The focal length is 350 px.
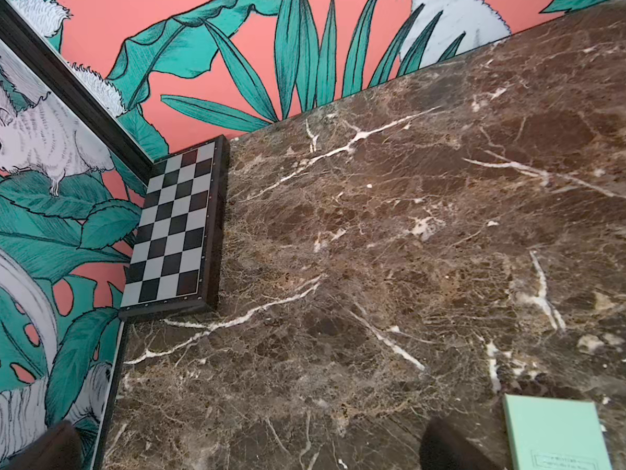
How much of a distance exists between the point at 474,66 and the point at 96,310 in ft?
2.054

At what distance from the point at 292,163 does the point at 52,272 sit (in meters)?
0.370

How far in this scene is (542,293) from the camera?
0.356m

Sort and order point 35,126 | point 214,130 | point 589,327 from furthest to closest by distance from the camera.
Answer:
1. point 214,130
2. point 35,126
3. point 589,327

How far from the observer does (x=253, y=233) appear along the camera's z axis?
0.487 meters

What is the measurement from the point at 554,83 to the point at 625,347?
0.935ft

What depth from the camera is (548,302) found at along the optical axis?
0.351 metres

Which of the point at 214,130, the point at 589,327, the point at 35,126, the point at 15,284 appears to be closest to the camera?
the point at 589,327

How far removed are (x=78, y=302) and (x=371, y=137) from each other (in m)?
0.473

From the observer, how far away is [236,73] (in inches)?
21.38

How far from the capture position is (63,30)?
455mm

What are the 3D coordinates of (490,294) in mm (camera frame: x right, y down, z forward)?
(160, 52, 367)

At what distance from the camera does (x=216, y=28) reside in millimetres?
488

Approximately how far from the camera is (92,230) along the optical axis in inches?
20.02

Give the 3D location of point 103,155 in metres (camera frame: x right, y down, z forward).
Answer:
(-0.371, -0.132, 0.565)

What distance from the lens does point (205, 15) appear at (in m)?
0.472

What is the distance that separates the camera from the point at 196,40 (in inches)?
19.50

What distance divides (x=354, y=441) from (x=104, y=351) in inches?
15.25

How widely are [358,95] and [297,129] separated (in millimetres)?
103

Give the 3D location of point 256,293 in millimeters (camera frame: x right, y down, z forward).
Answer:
(-75, 68, 438)

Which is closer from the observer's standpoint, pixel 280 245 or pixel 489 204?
pixel 489 204

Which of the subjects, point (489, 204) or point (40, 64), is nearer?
point (489, 204)

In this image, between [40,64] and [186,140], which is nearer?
[40,64]
